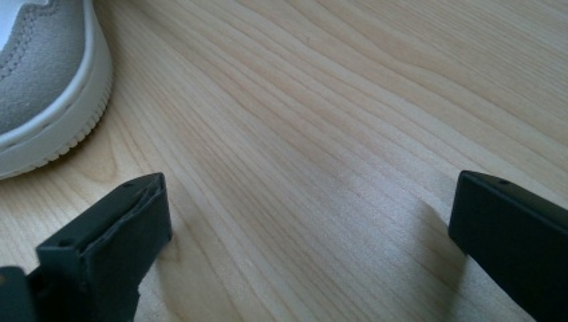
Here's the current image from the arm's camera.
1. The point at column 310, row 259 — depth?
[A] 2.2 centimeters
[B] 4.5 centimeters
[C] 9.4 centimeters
[C]
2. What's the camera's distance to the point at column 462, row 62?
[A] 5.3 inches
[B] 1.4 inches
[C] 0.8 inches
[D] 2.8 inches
[A]
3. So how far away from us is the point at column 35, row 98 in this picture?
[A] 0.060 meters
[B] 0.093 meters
[B]
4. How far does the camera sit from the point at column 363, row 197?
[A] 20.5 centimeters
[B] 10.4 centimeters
[B]
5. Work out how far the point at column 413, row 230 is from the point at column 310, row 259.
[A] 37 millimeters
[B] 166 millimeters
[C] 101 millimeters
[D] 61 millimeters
[A]
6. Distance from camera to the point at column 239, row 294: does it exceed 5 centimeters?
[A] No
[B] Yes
[B]
